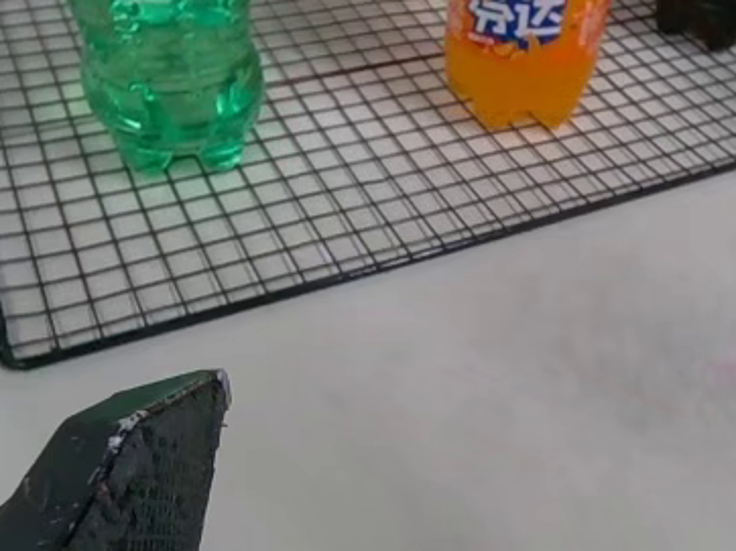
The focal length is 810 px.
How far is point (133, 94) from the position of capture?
0.270 metres

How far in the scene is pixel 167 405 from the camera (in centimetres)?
8.6

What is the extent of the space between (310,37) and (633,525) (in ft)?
0.852

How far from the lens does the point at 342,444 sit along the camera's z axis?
8.67 inches

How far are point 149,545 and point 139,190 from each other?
0.230 metres

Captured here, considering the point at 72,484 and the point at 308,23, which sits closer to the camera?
the point at 72,484

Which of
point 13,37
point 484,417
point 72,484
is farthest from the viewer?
point 13,37

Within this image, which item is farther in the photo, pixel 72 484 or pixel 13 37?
pixel 13 37

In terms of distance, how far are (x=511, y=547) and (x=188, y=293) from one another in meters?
0.127

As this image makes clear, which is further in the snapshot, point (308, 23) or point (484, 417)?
point (308, 23)

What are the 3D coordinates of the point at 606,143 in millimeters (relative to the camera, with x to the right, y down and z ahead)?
(99, -55, 331)

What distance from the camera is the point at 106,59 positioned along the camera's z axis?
0.880ft

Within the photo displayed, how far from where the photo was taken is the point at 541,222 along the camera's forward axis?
0.944 feet

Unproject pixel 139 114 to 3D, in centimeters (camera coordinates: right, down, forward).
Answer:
(-7.5, -5.2, 27.4)

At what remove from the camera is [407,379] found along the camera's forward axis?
0.779 feet

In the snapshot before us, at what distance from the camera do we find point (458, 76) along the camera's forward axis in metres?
0.321

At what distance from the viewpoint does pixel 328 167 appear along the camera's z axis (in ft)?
1.009

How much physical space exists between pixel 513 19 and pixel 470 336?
119 mm

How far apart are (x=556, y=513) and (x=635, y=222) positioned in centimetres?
13.0

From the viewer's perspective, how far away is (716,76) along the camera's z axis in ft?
1.220

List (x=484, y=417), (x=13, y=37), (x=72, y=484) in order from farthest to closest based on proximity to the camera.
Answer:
(x=13, y=37)
(x=484, y=417)
(x=72, y=484)

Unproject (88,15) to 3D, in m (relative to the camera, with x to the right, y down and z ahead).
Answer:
(-0.086, -0.081, 0.262)

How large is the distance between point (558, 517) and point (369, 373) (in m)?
0.069
